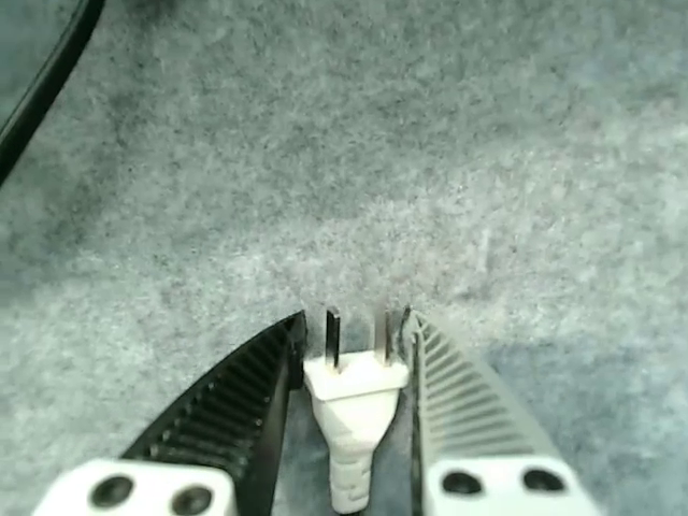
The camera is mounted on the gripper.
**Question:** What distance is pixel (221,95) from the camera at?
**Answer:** 12.0 cm, roughly.

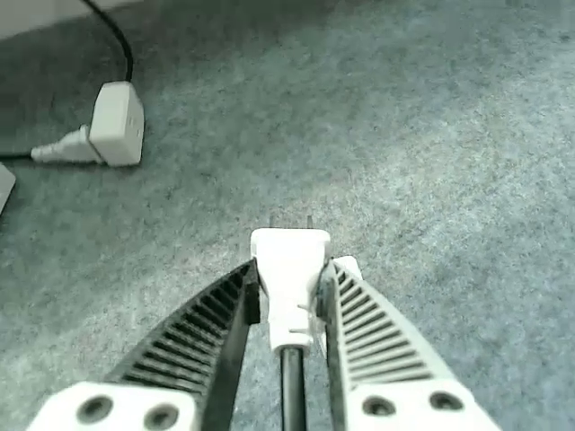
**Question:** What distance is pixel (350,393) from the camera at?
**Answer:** 7.6 cm, roughly.

